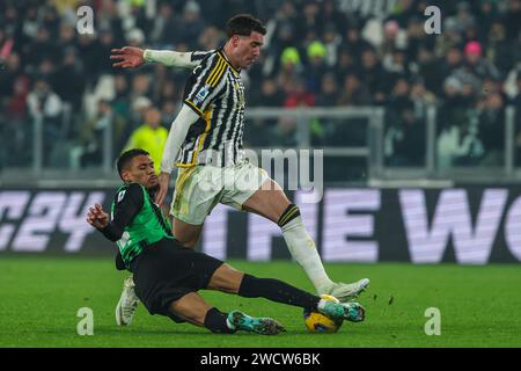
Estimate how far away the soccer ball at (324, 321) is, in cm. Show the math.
Opposite edges: (304, 320), (342, 320)
Actual span ~ 28.5 cm
Span in the image = 342 - 304 = 38 px
Focal length ~ 1290 px
Depth = focal length * actual span / span in the image = 1290 * 28.5 / 38 = 967.5 cm
